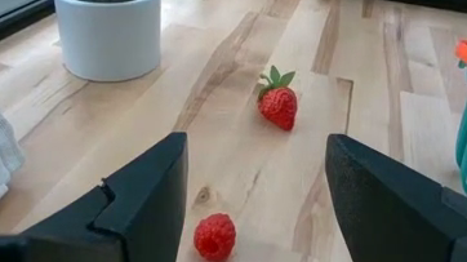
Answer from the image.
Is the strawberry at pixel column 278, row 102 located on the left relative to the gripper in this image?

no

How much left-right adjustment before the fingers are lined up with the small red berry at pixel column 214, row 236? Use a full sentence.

Measured sideways from the fingers, the position of the small red berry at pixel column 214, row 236 is 0.6 inches left.

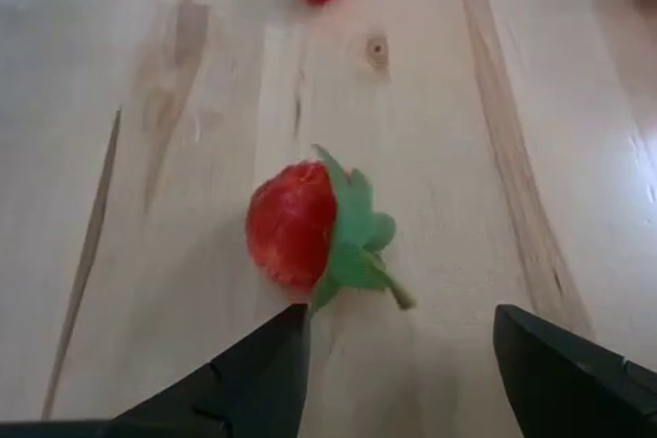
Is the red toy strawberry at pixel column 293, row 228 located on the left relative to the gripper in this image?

yes

